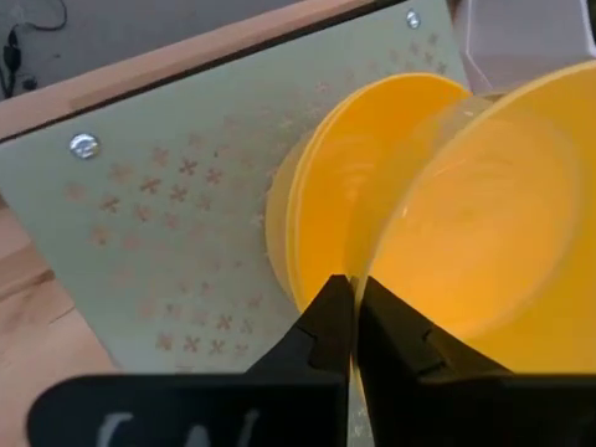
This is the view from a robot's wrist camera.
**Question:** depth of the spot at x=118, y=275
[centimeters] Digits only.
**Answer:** 15.1

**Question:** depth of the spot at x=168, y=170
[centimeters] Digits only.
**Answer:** 15.7

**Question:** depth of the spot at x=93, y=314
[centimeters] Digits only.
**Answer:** 14.7

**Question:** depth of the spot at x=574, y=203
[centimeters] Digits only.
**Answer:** 14.1

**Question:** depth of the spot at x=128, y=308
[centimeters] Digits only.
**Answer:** 15.3

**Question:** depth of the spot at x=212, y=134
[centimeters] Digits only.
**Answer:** 16.5

